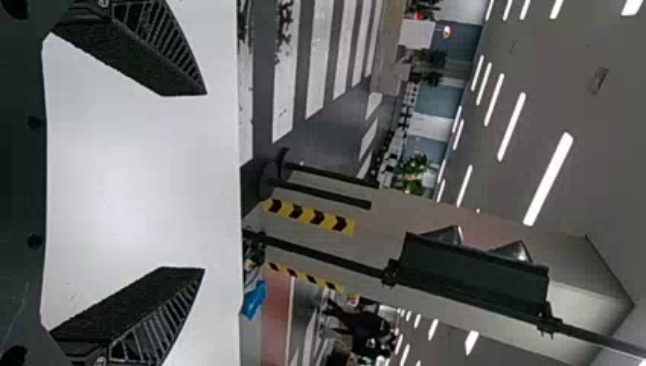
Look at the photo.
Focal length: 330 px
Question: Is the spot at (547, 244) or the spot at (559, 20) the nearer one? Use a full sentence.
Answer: Of the two, the spot at (547, 244) and the spot at (559, 20), the one nearest the camera is the spot at (547, 244).

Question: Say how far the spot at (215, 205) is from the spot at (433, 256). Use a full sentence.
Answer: The spot at (215, 205) and the spot at (433, 256) are 138cm apart.

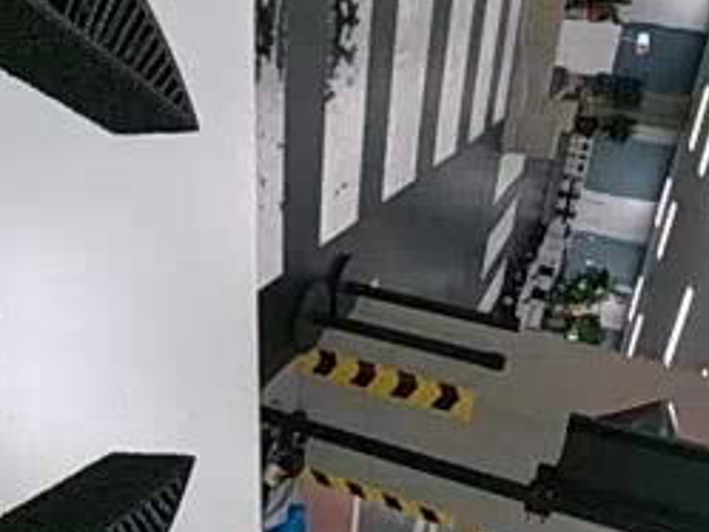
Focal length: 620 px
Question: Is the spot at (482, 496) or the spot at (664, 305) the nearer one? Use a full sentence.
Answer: Of the two, the spot at (482, 496) and the spot at (664, 305), the one nearest the camera is the spot at (482, 496).

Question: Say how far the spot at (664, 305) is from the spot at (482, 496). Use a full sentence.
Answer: The spot at (664, 305) and the spot at (482, 496) are 847cm apart.

